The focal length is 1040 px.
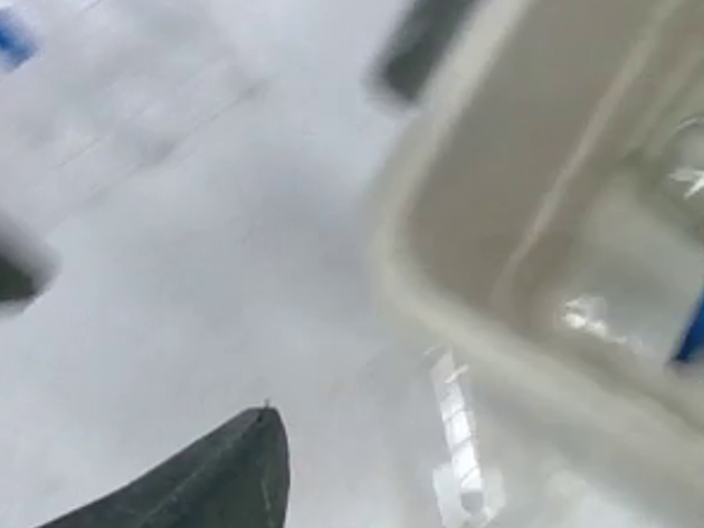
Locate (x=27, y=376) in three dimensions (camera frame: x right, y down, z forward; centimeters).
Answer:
(-13.4, 4.8, 46.1)

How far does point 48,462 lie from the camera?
17.69 inches

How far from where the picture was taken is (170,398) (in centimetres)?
43.9

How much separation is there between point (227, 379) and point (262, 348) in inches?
0.76

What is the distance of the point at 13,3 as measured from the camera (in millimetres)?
507

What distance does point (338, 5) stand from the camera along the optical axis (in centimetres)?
45.6

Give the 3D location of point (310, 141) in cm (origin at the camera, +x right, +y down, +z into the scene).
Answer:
(-1.5, -5.1, 44.6)

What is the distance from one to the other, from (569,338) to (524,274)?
0.116 feet

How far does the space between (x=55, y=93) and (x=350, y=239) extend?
0.156 metres

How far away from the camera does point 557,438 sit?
0.385m

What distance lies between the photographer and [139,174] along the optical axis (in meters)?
0.467

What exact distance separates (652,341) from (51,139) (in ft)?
0.912

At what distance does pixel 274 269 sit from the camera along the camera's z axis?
0.437 m

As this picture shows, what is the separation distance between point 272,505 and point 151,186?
1.099 ft

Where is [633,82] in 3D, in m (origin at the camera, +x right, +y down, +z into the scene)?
(0.106, -0.068, 0.379)

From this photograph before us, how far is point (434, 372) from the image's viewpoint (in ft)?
1.333

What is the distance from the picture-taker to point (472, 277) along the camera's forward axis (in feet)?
1.057

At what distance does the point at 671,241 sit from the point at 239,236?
0.587 ft
